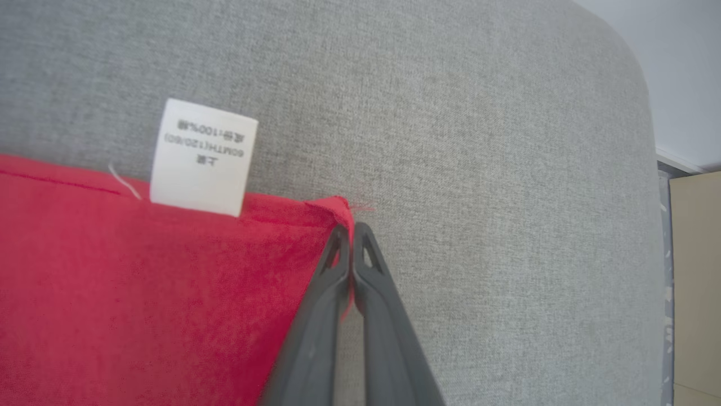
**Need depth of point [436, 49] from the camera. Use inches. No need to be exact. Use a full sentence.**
Point [436, 49] sits 6 inches from the camera.

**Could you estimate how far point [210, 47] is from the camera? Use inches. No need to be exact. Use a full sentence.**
Measured from the camera, point [210, 47] is 4 inches away.

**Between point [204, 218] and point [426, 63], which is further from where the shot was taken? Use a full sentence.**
Of the two, point [426, 63] and point [204, 218], the farther is point [426, 63].

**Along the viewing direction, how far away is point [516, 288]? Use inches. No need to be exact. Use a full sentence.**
From where the picture was taken, point [516, 288] is about 6 inches away.

